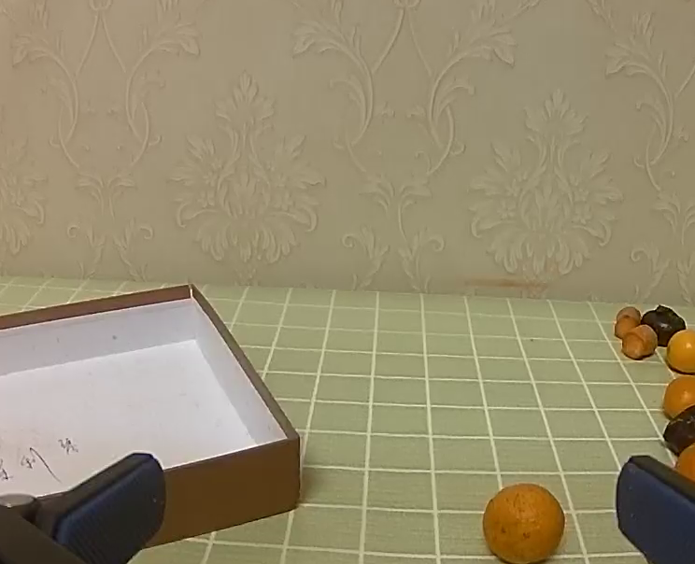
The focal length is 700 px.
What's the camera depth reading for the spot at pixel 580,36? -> 54.1 cm.
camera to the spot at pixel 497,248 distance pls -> 61.4 cm.
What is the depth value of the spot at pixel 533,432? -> 41.8 cm.
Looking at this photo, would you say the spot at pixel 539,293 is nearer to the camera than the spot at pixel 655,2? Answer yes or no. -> No.
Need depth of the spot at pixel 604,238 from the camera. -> 60.4 cm.
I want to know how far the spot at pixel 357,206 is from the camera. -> 60.7 cm.
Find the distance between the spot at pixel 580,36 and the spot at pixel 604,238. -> 18.4 cm.
